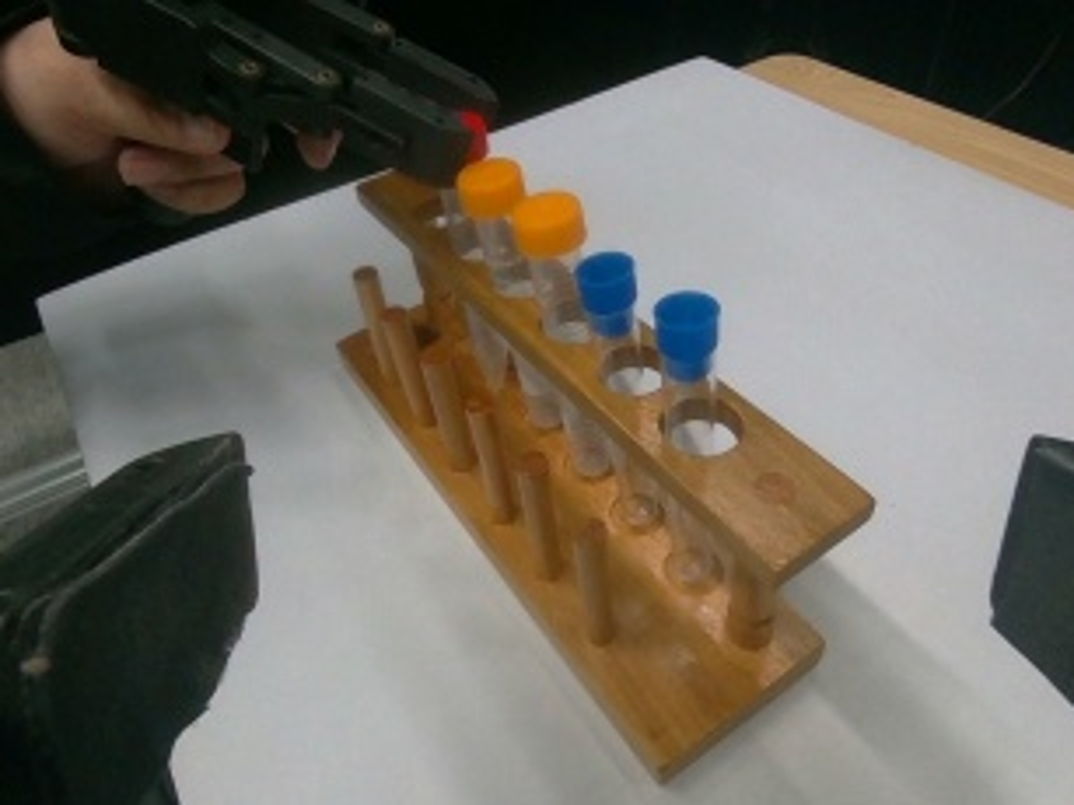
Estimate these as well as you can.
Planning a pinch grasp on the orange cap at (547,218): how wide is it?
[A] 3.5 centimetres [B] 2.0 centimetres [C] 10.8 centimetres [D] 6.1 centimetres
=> B
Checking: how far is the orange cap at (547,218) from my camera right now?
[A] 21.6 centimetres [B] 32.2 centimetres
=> A
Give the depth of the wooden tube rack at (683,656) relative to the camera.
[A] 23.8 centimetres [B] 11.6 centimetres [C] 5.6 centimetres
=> A
